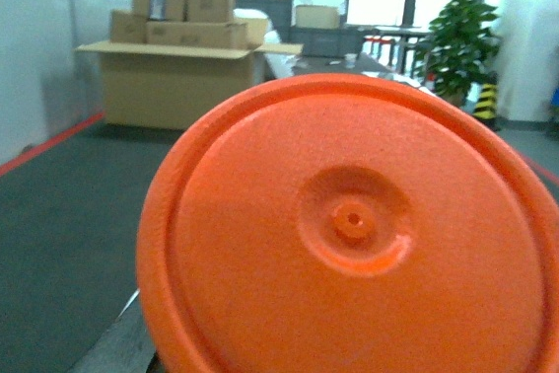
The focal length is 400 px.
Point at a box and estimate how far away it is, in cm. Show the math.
Position in the image: (211, 5)
Opposite edges: (187, 4), (233, 4)
Apparent span = 233 - 187 = 46 px
Physical span ≈ 13.1 cm
Distance from the camera = focal length × physical span / apparent span = 400 × 13.1 / 46 = 113.9 cm
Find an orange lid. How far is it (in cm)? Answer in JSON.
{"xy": [337, 224], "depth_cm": 7.0}
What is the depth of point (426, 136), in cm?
7.2
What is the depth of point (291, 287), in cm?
6.7
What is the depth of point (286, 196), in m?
0.07
